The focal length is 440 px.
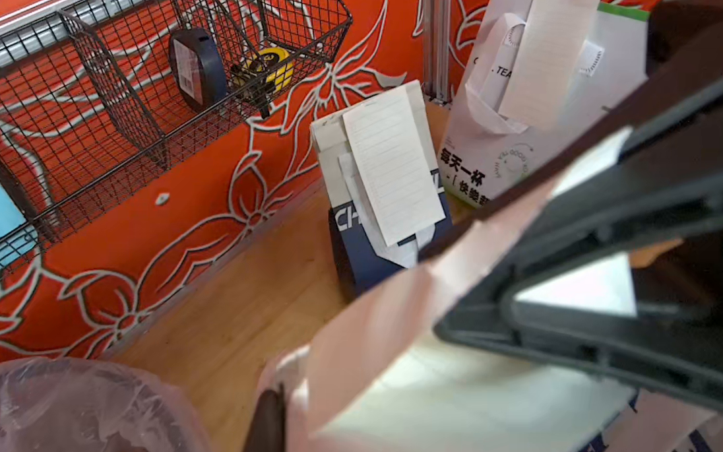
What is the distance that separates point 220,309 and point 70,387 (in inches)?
13.71

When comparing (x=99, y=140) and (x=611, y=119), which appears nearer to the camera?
(x=611, y=119)

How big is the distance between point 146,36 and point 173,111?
8.8 cm

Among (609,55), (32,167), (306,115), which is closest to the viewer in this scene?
(32,167)

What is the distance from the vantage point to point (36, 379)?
0.831 feet

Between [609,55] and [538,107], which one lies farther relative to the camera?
[538,107]

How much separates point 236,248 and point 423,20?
51.9 cm

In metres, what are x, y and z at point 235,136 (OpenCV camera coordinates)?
(-0.180, -0.121, 0.604)

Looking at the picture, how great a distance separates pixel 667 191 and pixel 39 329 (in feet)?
2.049

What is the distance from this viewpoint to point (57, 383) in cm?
25.5

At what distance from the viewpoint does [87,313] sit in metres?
0.543

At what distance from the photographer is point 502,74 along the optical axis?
565 millimetres

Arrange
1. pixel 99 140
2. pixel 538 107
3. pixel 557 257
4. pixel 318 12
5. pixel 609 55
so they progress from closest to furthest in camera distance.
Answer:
1. pixel 557 257
2. pixel 99 140
3. pixel 609 55
4. pixel 538 107
5. pixel 318 12

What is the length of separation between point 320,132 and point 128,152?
0.786ft

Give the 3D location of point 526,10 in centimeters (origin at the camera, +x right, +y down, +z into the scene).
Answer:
(18.9, -23.8, 53.1)

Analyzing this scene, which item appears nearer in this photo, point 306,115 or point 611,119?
point 611,119

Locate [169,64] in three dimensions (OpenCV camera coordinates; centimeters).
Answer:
(-20.8, -16.4, 43.7)

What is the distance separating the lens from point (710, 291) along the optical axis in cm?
11.1

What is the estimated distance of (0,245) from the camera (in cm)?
27.9

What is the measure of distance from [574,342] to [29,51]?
43.4 centimetres

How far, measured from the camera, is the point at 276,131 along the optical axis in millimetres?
662

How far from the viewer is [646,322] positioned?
0.099 m

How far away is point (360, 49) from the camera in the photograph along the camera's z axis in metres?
0.726
